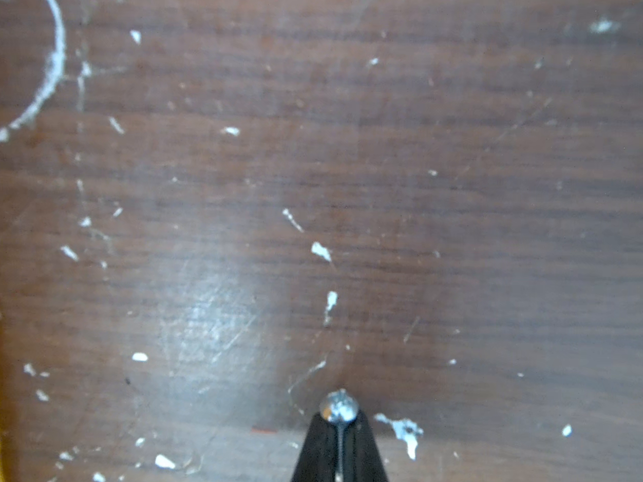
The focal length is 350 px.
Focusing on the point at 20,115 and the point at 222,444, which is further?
the point at 222,444

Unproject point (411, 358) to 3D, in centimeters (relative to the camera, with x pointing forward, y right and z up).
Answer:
(9.7, 2.6, -3.1)

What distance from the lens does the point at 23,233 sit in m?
0.092

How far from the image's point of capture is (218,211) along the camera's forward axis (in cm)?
8.9

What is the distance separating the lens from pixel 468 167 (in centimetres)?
8.4

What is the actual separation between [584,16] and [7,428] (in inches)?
7.34

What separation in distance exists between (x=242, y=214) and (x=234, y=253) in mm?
10

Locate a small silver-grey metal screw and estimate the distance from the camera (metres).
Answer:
(338,406), 0.095 metres

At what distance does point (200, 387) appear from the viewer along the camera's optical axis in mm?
102

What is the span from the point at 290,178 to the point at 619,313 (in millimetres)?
95

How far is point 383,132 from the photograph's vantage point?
83mm

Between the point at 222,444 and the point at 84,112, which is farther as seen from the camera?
the point at 222,444

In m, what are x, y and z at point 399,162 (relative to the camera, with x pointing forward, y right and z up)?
(0.084, 0.019, 0.018)

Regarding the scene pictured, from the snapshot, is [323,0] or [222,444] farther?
[222,444]

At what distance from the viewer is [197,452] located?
107 mm

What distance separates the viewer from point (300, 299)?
94 mm

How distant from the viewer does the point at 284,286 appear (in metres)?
0.093

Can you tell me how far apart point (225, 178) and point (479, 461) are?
10.8cm
